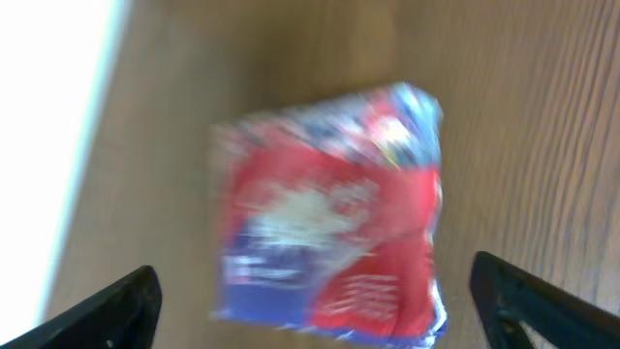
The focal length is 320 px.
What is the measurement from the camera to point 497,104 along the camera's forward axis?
18.5cm

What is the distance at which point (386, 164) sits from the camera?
0.150 metres

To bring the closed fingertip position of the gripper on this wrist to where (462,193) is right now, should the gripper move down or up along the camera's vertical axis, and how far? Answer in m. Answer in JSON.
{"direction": "up", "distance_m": 0.023}

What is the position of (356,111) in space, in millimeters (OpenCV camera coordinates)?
(25, -32, 160)

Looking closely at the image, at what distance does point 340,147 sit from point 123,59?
326 millimetres

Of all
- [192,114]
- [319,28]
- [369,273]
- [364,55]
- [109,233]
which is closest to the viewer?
[369,273]

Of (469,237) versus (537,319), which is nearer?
(537,319)

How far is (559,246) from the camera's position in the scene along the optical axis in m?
0.164

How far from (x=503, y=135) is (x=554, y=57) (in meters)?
0.050

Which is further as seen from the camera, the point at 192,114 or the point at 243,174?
the point at 192,114

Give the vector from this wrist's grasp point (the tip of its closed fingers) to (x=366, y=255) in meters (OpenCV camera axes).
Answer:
(0.028, 0.004, 0.053)

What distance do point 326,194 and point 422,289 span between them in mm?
62

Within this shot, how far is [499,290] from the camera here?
8.3cm

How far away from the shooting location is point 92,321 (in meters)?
0.068

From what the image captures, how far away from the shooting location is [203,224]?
0.898ft

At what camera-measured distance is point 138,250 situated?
1.009 feet

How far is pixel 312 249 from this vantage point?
15.9cm

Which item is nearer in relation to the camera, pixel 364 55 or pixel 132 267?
pixel 364 55

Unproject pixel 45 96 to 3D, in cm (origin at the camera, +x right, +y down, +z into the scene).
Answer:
(-28.0, -8.2, 33.3)

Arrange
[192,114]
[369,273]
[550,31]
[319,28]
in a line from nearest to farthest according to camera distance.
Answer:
1. [369,273]
2. [550,31]
3. [319,28]
4. [192,114]

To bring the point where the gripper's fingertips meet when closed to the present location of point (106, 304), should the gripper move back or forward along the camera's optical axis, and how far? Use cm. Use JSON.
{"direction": "back", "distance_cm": 2.3}

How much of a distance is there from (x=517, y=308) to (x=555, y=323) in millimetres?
11

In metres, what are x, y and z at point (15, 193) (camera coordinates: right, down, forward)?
(-0.308, 0.021, 0.329)

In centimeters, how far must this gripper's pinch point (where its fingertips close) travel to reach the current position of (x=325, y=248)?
6.2

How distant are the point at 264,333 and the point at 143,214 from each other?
0.557ft

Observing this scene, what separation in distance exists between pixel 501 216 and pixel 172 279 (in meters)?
0.264

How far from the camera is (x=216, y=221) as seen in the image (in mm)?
268
